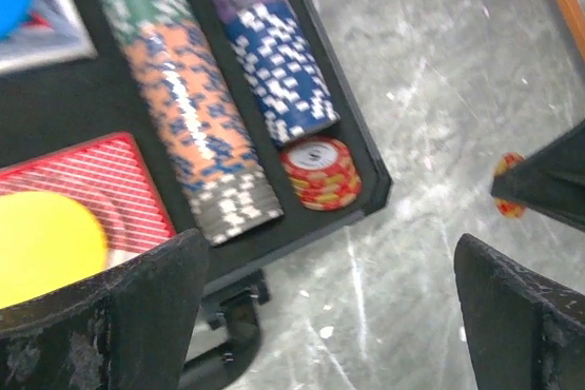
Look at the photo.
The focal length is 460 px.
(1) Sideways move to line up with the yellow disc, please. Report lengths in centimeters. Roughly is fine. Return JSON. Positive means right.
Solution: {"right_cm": -11}
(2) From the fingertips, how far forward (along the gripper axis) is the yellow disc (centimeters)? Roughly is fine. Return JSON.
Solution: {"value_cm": 1}
